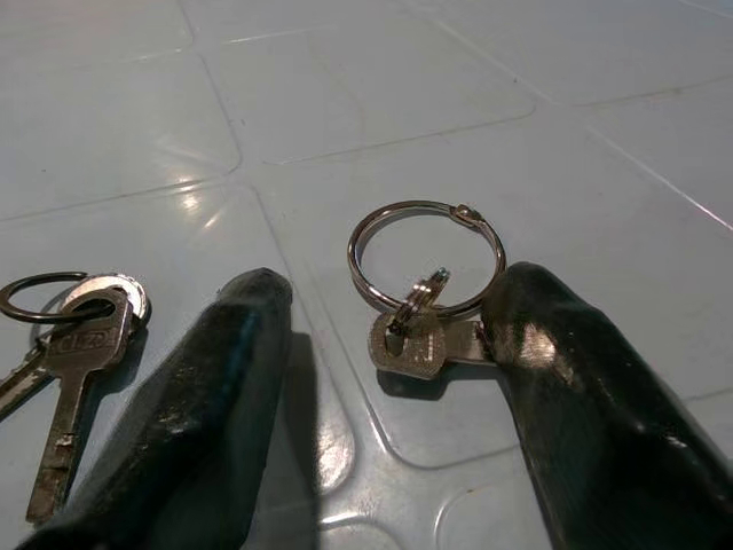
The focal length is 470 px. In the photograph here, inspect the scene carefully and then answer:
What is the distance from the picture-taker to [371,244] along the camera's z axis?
0.132 metres

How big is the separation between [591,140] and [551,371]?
0.384ft

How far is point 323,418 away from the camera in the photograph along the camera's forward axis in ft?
0.330

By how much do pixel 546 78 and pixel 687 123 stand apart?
5.6 centimetres

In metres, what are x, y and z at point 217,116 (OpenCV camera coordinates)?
(-0.062, -0.062, 0.195)

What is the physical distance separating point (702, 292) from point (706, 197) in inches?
1.56

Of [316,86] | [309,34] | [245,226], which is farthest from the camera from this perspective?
[309,34]

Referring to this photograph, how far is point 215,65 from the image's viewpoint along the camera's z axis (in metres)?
0.231

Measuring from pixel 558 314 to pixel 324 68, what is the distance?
0.589 ft

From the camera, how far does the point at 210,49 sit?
0.245 m

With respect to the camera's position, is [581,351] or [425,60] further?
[425,60]

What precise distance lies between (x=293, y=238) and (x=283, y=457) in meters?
0.064

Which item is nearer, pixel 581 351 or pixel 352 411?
pixel 581 351

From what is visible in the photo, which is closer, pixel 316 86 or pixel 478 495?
pixel 478 495

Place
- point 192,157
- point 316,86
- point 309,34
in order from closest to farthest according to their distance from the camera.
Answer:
point 192,157, point 316,86, point 309,34

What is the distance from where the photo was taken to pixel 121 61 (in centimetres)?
24.6

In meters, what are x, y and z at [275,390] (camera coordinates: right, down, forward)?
(-0.018, 0.024, 0.090)

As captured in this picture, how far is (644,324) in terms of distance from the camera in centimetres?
11.0

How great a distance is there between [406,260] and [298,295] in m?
0.030

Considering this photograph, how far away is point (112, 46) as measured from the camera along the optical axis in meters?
0.262

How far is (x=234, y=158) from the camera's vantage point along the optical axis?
171 mm

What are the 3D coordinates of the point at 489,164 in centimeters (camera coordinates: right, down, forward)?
(4.1, -3.4, 15.5)

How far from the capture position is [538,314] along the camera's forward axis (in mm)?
82
